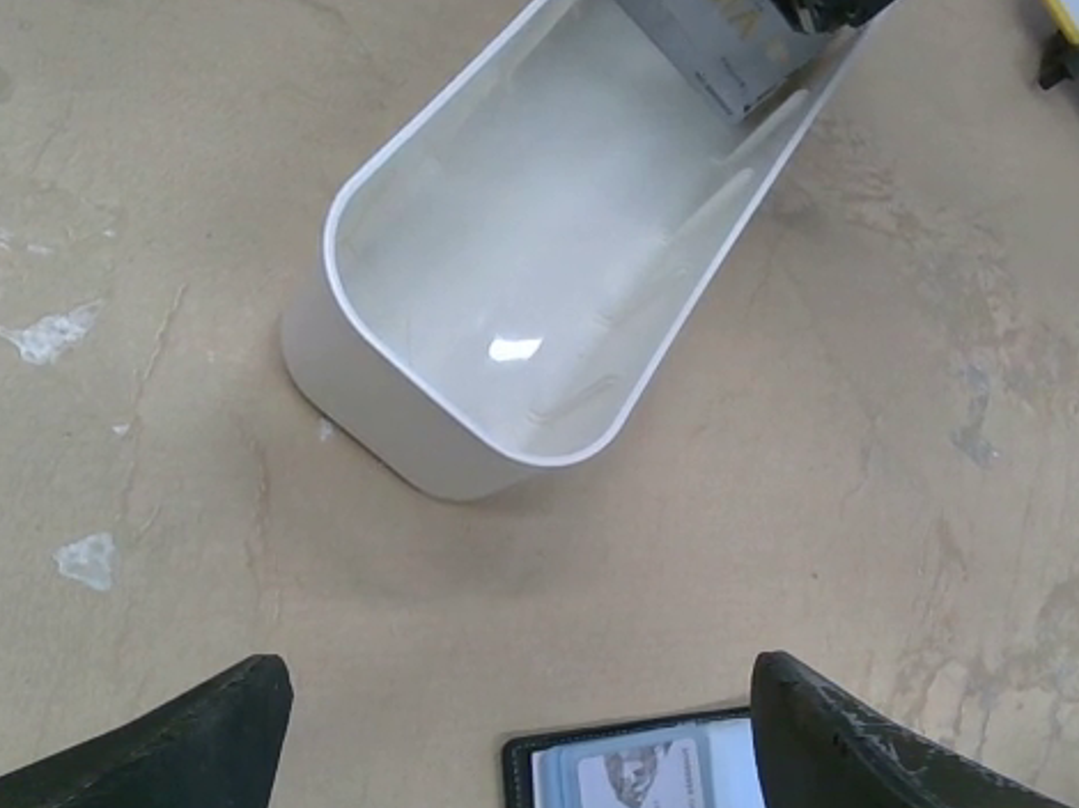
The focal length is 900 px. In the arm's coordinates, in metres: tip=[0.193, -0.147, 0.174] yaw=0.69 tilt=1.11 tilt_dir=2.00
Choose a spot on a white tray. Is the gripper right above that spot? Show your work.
White tray: pixel (522, 251)
Where the gripper would land: (305, 694)
Offset right in the image ≈ 0.073 m
Offset up in the image ≈ 0.175 m
Image right, in the arm's axes = (cos(yaw), sin(yaw)) = (cos(0.69), sin(0.69)) = (0.771, 0.637)
Image up, in the arm's axes = (-sin(yaw), cos(yaw)) = (-0.637, 0.771)
Move = offset right · image right + offset up · image up = 0.073 · (0.771, 0.637) + 0.175 · (-0.637, 0.771) = (-0.055, 0.181) m
Goal = tip + move = (0.193, -0.147) + (-0.055, 0.181) = (0.138, 0.034) m
Length of the move = √((-0.055)² + 0.181²) = 0.189 m
Lined up (within 0.02 m)? 0.189 ≥ 0.02, so no
